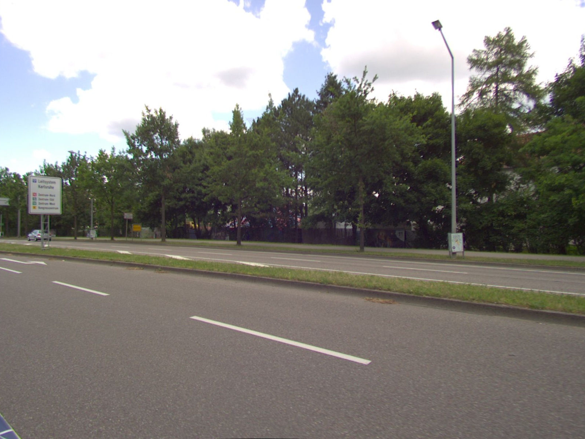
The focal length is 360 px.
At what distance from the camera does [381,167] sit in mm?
24270

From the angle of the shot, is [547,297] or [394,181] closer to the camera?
[547,297]

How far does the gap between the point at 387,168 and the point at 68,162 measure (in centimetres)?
3841

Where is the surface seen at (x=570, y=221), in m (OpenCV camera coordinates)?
(14.29, 0.11, 20.01)

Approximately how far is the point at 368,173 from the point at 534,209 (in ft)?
36.3

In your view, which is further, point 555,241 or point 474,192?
point 474,192

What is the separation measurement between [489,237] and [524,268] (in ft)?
45.6

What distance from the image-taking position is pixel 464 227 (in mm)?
28025

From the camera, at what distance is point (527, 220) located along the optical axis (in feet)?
77.5

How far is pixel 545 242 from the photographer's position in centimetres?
2263

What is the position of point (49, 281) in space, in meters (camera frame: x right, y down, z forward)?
(-6.67, 1.64, 9.53)

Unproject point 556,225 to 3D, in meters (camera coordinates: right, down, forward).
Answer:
(15.25, 0.32, 22.44)

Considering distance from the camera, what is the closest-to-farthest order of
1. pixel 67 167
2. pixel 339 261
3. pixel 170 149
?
pixel 339 261, pixel 170 149, pixel 67 167

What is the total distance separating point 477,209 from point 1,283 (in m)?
26.1

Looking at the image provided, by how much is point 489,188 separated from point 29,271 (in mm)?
26676

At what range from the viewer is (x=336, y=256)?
20.2m

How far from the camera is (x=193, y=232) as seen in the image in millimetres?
60608

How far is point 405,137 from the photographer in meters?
18.2

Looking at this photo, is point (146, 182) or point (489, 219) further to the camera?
point (146, 182)

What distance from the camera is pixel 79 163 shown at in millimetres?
43517

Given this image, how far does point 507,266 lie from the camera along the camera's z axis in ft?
51.0

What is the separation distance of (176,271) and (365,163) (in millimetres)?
13136

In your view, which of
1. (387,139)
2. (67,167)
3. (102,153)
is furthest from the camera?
(67,167)
